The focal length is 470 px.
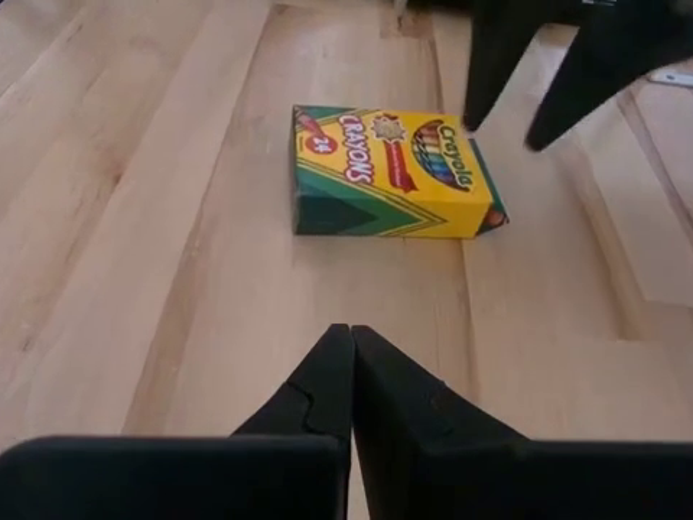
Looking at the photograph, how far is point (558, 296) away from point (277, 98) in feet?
0.677

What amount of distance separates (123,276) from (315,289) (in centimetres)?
8.8

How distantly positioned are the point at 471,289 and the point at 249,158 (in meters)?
0.143

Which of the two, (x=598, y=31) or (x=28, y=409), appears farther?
(x=598, y=31)

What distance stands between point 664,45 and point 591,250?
0.336 feet

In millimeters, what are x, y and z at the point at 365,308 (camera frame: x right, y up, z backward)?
(8, -22, -217)

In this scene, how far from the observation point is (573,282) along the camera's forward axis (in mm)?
247

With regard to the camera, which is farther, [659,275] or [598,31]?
[659,275]

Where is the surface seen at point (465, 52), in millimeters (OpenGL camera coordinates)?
(95, 166, -382)

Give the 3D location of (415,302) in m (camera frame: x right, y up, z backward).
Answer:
(0.032, -0.020, -0.223)

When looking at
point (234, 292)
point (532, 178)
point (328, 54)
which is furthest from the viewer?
point (328, 54)

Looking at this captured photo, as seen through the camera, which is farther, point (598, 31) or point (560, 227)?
point (560, 227)

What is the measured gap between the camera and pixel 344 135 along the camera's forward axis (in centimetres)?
24.6

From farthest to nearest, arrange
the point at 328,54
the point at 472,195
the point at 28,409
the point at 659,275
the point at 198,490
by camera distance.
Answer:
the point at 328,54, the point at 659,275, the point at 472,195, the point at 28,409, the point at 198,490

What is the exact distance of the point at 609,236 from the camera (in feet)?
0.895

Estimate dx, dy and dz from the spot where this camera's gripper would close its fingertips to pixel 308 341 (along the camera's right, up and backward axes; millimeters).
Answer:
(-19, -16, -92)

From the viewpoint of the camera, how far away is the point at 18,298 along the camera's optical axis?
0.627ft

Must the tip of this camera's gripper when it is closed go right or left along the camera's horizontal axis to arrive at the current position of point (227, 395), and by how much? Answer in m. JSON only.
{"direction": "left", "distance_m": 0.050}

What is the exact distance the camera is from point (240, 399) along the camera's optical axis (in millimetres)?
181

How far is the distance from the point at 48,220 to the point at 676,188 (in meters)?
0.367

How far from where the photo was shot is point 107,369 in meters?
0.179

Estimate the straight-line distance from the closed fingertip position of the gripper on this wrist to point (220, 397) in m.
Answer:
0.095

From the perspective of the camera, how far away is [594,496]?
0.036 m

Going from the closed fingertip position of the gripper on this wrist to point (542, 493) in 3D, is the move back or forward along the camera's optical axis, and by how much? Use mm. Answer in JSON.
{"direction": "back", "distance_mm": 74}

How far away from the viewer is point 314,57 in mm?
346

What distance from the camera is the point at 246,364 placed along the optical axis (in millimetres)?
191

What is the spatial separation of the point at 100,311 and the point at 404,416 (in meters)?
0.173
